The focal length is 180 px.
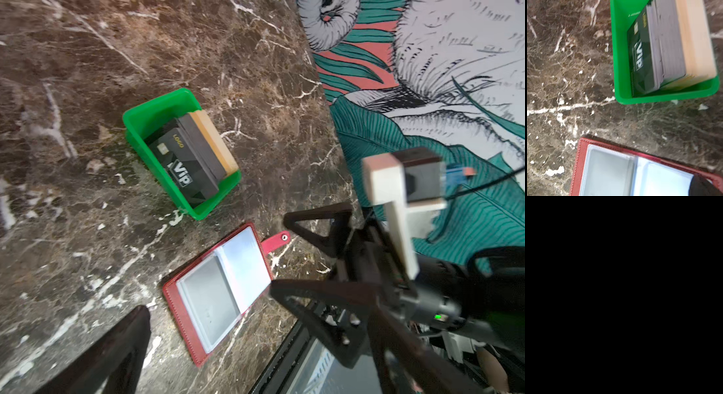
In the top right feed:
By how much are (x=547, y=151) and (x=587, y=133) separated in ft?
0.228

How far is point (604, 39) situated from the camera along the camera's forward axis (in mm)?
247

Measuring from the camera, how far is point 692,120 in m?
0.203

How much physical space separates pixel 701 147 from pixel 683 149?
17mm

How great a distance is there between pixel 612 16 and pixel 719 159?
18.1cm

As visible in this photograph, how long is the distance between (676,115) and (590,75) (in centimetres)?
12.2

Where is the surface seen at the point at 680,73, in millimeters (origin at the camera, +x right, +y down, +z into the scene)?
(49, -22, 169)

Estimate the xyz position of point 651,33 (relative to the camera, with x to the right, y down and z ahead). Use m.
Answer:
(0.026, -0.062, 0.180)

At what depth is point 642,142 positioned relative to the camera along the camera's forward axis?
0.214 m

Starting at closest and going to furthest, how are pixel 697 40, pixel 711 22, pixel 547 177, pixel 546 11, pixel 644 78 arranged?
1. pixel 697 40
2. pixel 644 78
3. pixel 711 22
4. pixel 547 177
5. pixel 546 11

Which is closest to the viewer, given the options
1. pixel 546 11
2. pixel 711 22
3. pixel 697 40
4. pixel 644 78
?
pixel 697 40

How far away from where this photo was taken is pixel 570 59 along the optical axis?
259mm

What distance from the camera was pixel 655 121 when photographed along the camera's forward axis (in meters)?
0.213

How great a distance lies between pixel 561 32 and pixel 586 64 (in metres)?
0.076

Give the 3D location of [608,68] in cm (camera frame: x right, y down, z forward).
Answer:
(-2.4, -3.8, 23.9)

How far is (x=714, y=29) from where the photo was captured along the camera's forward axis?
21.0 cm

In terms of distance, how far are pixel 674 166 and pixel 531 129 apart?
209mm

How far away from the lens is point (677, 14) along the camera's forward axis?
0.176 m

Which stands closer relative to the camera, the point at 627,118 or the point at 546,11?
the point at 627,118

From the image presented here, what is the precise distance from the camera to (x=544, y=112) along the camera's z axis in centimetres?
25.8

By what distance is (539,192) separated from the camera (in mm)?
241
